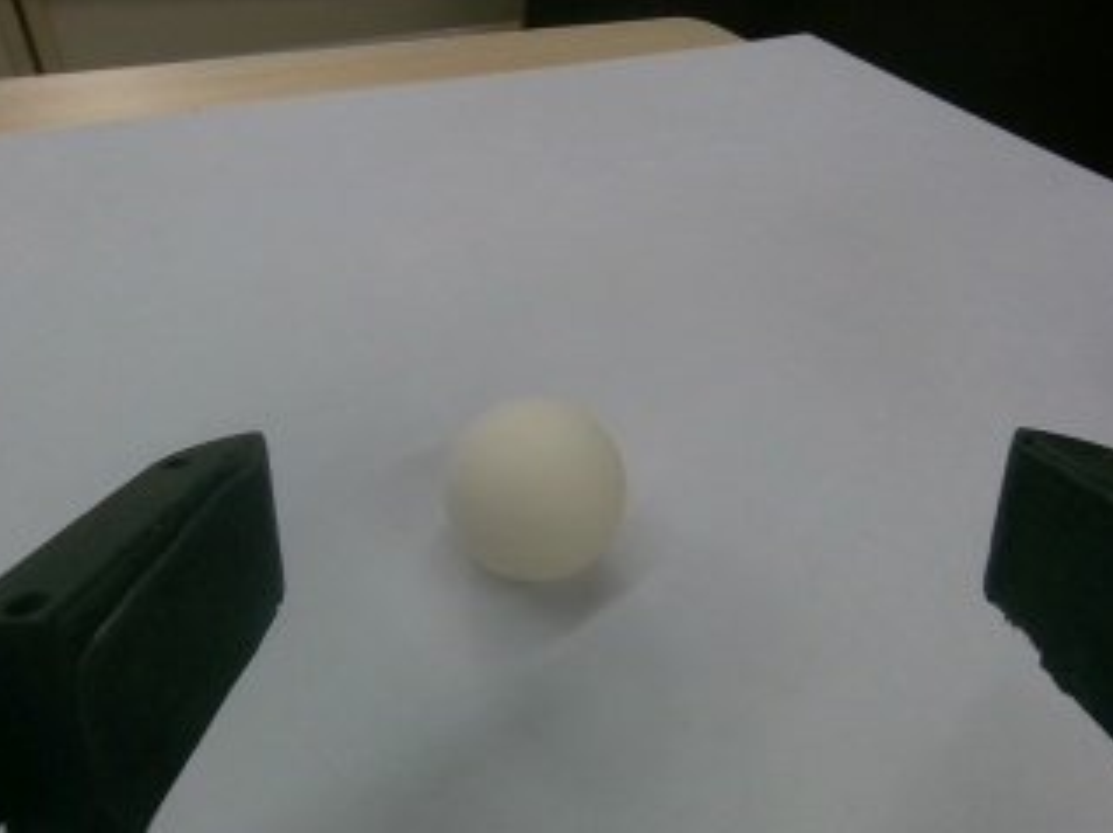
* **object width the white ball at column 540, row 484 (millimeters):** 38
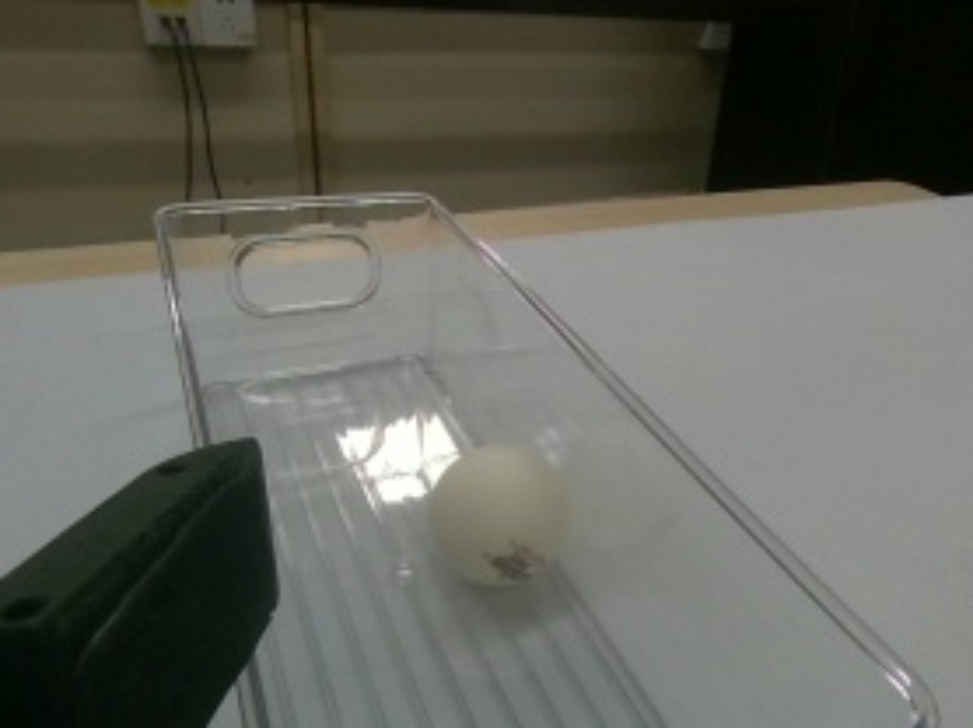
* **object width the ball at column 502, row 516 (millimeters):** 39
